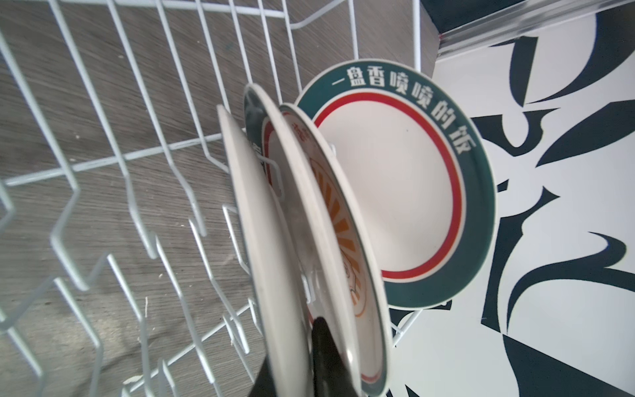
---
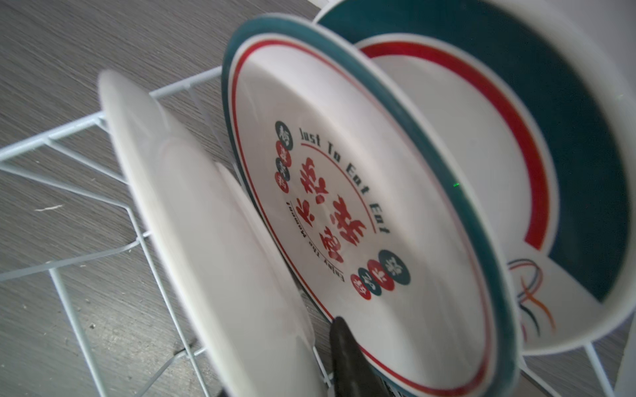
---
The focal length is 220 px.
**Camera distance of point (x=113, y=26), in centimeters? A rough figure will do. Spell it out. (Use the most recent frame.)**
twenty-four centimetres

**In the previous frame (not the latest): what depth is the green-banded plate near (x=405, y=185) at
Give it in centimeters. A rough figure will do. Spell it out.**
fifteen centimetres

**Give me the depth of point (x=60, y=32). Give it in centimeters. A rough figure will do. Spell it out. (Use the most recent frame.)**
twenty-three centimetres

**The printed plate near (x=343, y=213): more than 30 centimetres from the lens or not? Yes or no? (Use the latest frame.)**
no

